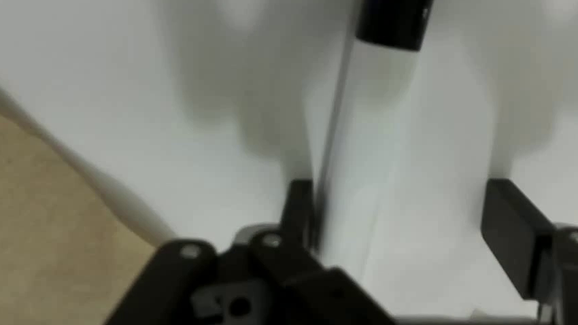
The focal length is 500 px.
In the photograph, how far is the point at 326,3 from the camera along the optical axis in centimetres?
13.7

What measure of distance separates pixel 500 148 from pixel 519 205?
0.02 m

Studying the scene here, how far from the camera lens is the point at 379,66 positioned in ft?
0.45

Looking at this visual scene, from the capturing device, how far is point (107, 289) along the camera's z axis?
0.552 ft

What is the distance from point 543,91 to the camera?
0.15 meters

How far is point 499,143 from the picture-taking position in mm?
153

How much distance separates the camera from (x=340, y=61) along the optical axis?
0.470 ft

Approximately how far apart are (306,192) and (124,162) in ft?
0.18

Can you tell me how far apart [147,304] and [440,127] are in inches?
3.87

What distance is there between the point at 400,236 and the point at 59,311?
0.383 feet

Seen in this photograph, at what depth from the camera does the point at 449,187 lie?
15.9 cm

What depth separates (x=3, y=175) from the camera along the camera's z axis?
0.505 ft

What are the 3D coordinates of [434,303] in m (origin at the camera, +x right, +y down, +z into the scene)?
(0.051, 0.050, 0.175)

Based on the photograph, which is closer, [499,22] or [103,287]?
[499,22]

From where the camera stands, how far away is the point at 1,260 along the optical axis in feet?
0.54

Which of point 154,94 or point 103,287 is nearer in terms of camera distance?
point 154,94

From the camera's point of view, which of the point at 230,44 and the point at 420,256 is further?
the point at 420,256

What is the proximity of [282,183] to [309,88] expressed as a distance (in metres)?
0.03

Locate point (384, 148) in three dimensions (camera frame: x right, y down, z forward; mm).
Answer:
(29, -4, 148)

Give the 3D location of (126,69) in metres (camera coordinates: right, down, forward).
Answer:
(-0.046, -0.027, 0.144)

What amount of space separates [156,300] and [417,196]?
92 mm
